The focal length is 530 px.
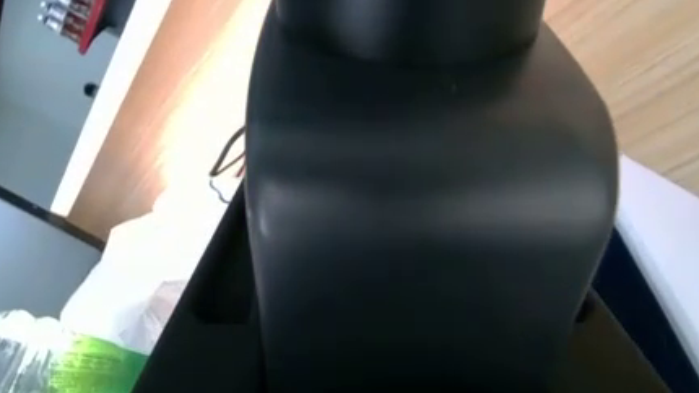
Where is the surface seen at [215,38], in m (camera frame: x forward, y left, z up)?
(0.497, 0.127, 0.150)

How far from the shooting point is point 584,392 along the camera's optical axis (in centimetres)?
7.1

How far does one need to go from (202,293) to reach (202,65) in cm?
48.8

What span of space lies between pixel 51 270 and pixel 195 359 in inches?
25.52

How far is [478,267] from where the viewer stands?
2.14 inches

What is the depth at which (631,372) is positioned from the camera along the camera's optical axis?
75 millimetres

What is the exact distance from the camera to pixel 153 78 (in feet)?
1.790

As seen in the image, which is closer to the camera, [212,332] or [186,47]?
[212,332]

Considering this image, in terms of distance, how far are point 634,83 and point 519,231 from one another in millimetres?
189

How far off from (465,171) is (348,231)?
0.012 meters

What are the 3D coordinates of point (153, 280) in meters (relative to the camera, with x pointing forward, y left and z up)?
(0.357, 0.133, -0.057)

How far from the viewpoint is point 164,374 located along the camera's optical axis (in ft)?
0.231

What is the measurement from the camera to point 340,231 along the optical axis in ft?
0.169

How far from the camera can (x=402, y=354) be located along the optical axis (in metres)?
0.062

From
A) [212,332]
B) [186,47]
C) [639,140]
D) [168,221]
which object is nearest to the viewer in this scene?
[212,332]

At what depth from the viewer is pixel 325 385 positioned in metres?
0.066

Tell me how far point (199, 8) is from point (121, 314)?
0.905 ft

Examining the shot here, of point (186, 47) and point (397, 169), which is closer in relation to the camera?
point (397, 169)

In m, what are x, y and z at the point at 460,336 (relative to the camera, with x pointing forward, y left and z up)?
(0.060, -0.012, -0.016)

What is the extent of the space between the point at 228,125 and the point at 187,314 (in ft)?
1.831

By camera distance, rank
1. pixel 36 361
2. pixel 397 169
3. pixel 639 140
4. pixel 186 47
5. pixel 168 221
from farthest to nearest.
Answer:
pixel 186 47 > pixel 168 221 > pixel 36 361 > pixel 639 140 > pixel 397 169

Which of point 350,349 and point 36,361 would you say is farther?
point 36,361

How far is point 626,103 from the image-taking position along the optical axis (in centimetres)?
21.1
